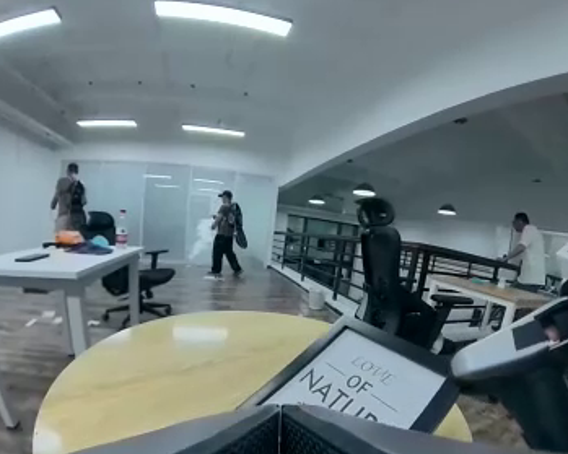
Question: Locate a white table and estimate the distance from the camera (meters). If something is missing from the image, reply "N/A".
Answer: (65, 270), 0.63 metres

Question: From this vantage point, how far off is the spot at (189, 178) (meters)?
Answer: about 5.77 metres

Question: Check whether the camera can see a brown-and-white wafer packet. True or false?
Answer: false

